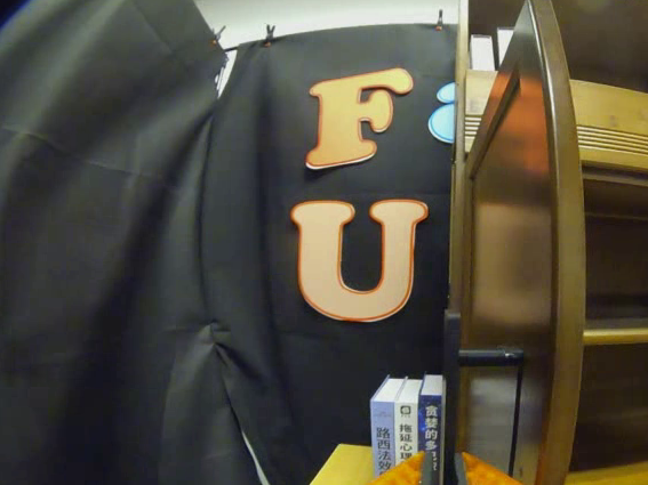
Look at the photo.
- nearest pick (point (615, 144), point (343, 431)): point (615, 144)
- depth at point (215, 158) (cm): 95
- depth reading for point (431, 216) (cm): 80
